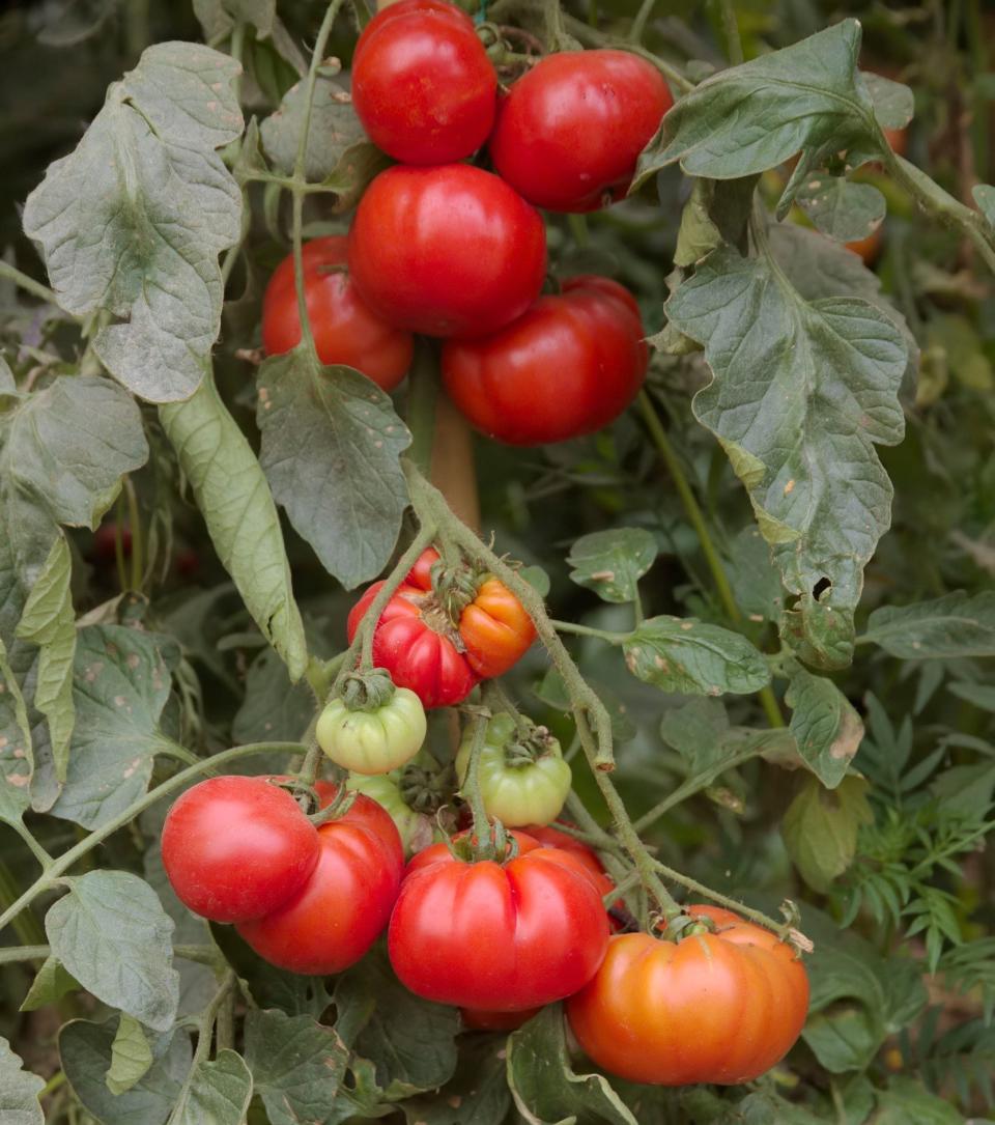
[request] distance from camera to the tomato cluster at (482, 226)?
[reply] About 29.3 in from the camera.
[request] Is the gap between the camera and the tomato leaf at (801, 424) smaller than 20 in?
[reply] no
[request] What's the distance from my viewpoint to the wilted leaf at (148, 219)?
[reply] Roughly 27.8 in from the viewpoint.
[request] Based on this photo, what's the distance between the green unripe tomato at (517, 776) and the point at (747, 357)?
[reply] Roughly 6.7 in.
